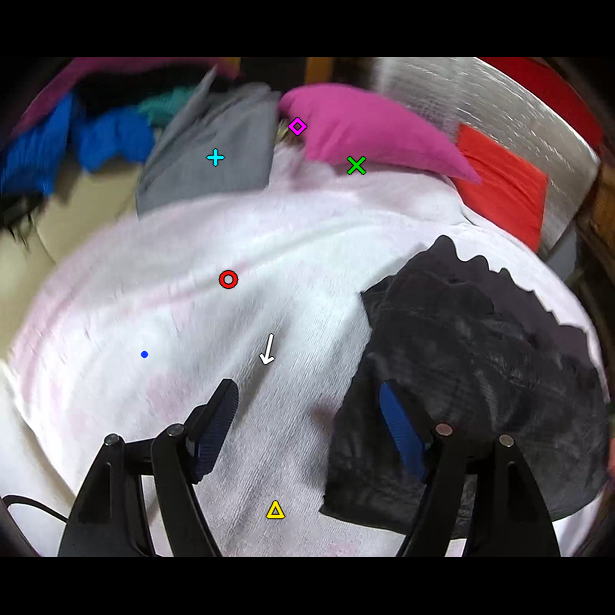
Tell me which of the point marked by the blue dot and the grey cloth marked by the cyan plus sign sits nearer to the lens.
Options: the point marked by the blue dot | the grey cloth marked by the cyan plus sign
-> the point marked by the blue dot
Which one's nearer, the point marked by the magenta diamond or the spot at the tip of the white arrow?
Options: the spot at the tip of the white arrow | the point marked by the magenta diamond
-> the spot at the tip of the white arrow
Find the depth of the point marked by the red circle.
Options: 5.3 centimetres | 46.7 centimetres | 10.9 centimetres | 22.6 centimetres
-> 22.6 centimetres
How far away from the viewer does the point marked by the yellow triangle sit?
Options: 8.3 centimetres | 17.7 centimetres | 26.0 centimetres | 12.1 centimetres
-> 12.1 centimetres
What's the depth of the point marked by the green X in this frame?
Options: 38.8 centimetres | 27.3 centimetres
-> 38.8 centimetres
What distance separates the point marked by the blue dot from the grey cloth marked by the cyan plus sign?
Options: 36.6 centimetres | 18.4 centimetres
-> 36.6 centimetres
